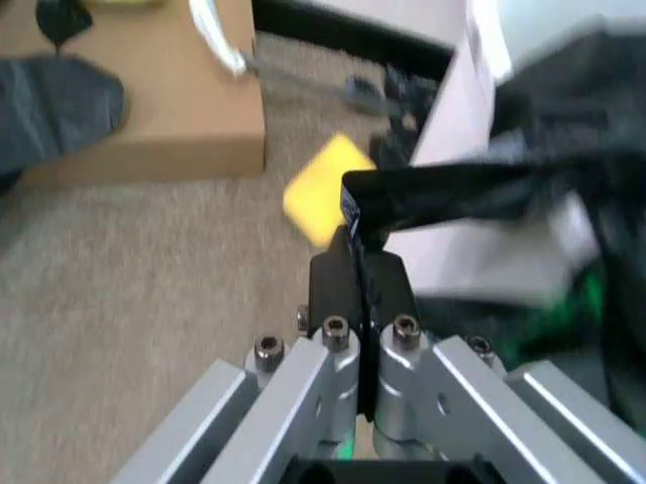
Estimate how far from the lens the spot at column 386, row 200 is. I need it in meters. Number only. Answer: 0.119
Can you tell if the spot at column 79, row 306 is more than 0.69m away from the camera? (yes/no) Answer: no
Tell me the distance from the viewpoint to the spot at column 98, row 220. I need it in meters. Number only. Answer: 0.339
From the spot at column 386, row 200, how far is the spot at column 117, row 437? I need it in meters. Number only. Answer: 0.290
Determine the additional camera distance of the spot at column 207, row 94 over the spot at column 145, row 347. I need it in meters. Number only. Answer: 0.048
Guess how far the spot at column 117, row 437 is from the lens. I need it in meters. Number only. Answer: 0.277
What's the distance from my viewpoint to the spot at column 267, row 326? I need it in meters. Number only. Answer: 0.340
